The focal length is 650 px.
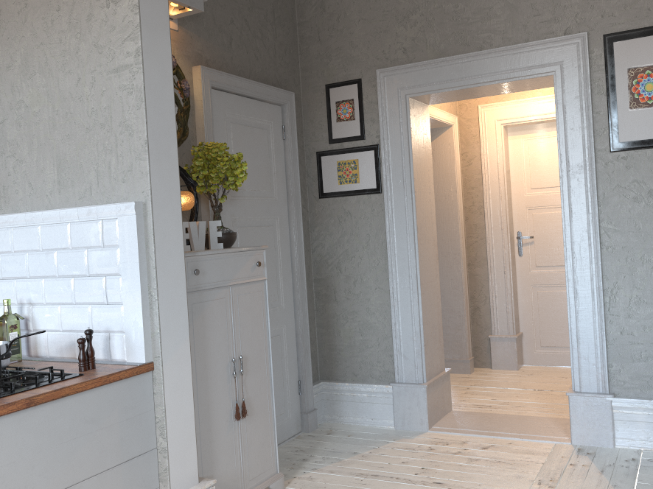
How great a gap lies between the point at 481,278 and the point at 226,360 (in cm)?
332

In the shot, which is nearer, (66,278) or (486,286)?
(66,278)

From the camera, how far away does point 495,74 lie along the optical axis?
3.92m

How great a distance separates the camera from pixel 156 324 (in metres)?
2.74

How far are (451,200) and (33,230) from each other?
3.65 metres

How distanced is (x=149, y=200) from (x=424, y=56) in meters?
2.23

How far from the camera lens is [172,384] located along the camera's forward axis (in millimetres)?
2787

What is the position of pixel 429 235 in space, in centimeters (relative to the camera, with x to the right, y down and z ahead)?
(71, -6, 445)

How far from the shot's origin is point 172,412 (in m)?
2.78

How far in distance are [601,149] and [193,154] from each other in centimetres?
227

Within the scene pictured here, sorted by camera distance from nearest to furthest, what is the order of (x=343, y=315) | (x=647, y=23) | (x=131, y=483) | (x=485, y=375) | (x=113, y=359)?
(x=131, y=483), (x=113, y=359), (x=647, y=23), (x=343, y=315), (x=485, y=375)

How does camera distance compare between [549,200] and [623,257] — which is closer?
[623,257]

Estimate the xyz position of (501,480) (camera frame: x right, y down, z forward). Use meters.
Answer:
(0.91, 1.22, 3.35)

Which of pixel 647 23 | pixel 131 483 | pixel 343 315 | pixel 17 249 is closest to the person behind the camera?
pixel 131 483

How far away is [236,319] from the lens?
3.24 meters

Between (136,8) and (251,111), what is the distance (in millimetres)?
1421

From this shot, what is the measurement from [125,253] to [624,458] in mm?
2811

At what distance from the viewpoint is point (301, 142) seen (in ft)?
15.1

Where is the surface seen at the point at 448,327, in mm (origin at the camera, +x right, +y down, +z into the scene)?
(1094, 744, 5808)

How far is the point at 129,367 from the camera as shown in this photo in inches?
105

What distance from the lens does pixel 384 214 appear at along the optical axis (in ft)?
14.3

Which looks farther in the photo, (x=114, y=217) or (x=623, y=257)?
(x=623, y=257)

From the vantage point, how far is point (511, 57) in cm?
387
